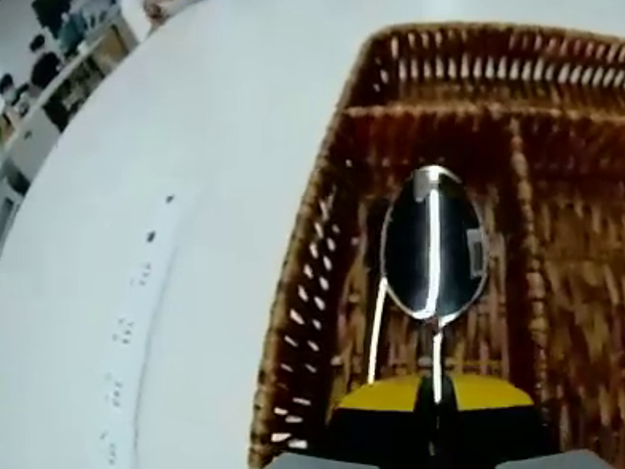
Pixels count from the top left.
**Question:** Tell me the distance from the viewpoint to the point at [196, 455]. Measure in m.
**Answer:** roughly 0.142 metres

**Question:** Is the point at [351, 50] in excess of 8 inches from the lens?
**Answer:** yes

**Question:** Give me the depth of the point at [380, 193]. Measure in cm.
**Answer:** roughly 17.5 centimetres

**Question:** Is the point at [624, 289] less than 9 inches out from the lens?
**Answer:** yes

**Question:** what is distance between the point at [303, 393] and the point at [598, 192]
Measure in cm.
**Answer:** roughly 17.1 centimetres

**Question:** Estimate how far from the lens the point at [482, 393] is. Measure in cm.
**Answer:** roughly 8.0 centimetres

